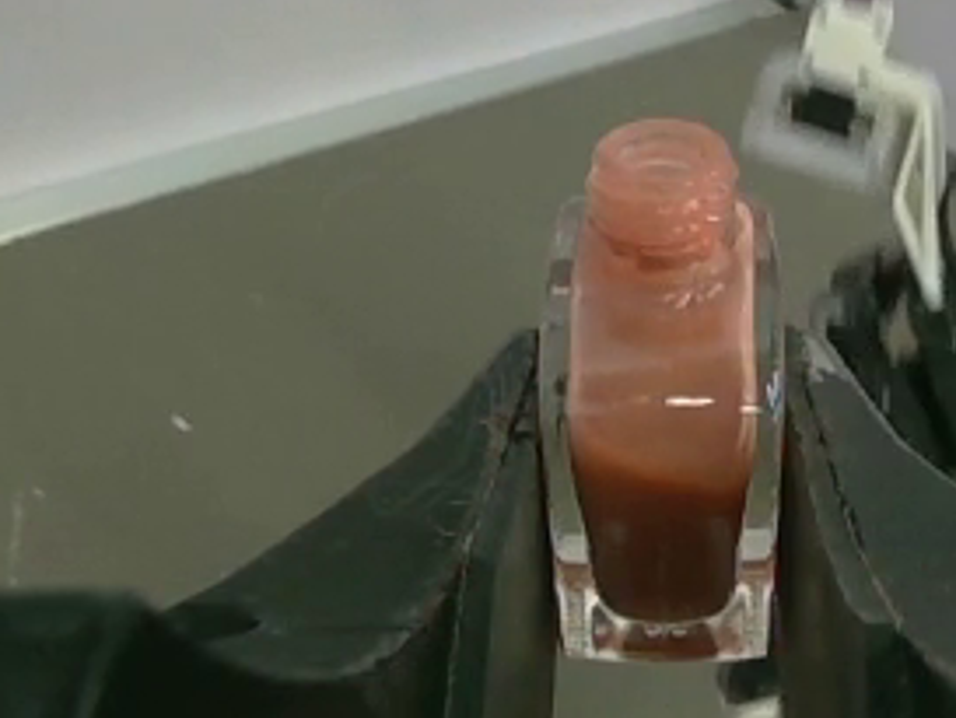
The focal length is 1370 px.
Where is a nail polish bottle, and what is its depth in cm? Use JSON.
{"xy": [660, 334], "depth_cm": 11.3}
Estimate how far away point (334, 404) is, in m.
0.602
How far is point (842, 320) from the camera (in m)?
0.337
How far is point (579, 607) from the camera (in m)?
0.123
